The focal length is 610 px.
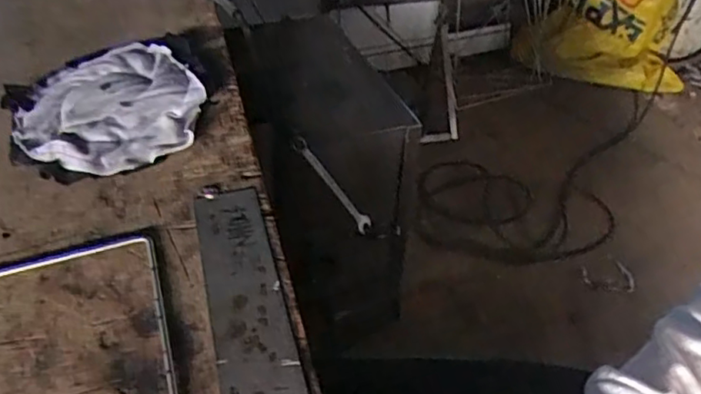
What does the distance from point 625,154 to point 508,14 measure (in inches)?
25.41

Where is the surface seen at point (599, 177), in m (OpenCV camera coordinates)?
(0.659, -0.052, 1.629)

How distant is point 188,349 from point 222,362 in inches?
0.92

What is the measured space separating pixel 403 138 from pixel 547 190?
39.42 inches

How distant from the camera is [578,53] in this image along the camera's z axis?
6.645 feet

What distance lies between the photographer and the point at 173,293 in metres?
0.374

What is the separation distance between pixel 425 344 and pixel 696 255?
2.307 feet

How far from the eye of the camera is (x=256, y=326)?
1.161ft

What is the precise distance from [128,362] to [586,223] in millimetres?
1365

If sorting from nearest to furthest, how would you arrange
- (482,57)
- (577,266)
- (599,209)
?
(577,266) < (599,209) < (482,57)

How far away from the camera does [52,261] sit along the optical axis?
0.384m

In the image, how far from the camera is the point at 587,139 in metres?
1.750

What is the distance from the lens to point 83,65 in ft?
1.777

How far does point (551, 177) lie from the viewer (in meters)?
1.624

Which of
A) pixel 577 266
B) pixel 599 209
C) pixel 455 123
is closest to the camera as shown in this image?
pixel 577 266

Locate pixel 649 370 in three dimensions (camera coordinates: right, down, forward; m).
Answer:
(0.140, 0.081, 0.290)

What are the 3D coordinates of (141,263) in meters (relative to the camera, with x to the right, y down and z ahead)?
(-0.135, 0.043, 0.389)

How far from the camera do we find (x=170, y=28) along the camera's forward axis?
0.622 metres

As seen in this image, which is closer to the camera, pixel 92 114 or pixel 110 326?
pixel 110 326

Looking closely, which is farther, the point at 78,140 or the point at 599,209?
the point at 599,209

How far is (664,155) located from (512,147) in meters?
0.412

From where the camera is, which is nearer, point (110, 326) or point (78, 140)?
point (110, 326)

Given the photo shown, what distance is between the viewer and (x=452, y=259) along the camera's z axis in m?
1.391
